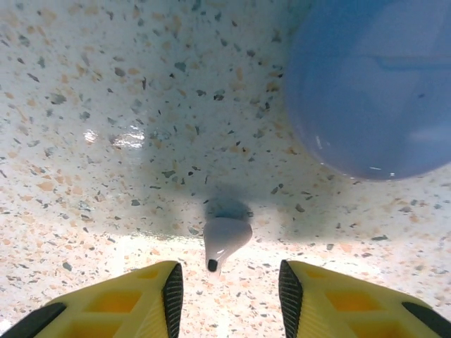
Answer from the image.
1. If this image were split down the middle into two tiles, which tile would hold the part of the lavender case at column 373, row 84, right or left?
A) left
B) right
B
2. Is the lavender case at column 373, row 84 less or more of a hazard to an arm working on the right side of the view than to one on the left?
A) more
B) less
A
